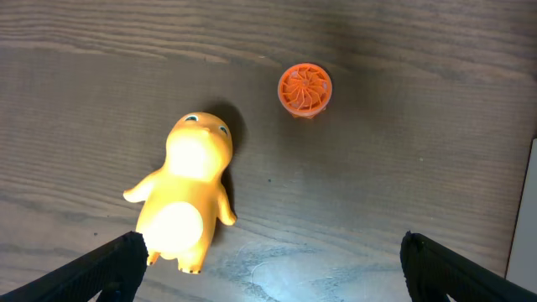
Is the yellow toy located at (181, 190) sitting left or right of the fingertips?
Pretty sure it's left.
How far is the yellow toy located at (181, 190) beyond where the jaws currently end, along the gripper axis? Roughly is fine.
12 centimetres.
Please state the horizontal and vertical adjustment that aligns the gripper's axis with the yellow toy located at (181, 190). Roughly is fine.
It's 7 centimetres left and 6 centimetres down in the gripper's frame.
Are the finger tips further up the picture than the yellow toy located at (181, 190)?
No.
